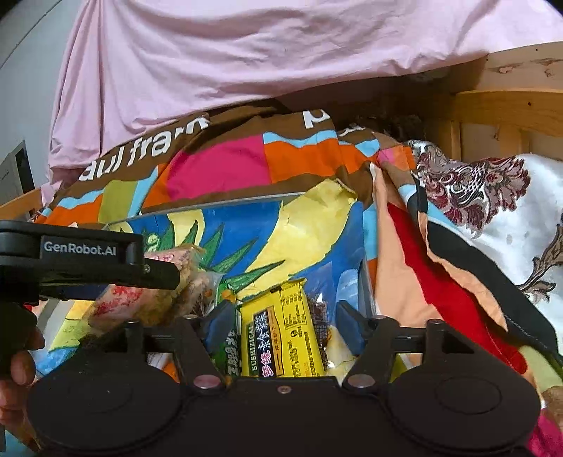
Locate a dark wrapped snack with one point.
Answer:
(317,316)

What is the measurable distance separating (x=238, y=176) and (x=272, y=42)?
27.0cm

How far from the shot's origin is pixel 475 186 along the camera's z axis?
0.201 meters

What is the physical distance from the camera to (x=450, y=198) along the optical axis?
0.232m

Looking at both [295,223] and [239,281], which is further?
[295,223]

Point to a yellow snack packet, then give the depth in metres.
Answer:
(284,337), 0.149 metres

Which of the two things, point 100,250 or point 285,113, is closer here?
point 100,250

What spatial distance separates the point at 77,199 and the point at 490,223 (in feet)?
2.023

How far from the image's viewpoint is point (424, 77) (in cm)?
39.0

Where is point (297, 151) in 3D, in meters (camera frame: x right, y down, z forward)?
(0.016, -0.119, 0.329)

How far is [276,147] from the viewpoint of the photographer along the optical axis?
33.4cm

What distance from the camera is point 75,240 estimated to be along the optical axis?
0.311 feet

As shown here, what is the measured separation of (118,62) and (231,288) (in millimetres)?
816

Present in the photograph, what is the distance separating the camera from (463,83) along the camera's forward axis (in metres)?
0.302

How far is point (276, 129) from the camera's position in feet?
1.205

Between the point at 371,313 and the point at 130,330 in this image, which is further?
the point at 371,313

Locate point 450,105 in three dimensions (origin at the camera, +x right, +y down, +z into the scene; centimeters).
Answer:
(29.5, -24.6, 35.3)

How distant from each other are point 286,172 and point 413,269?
0.672 feet

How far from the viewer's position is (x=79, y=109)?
56.5cm
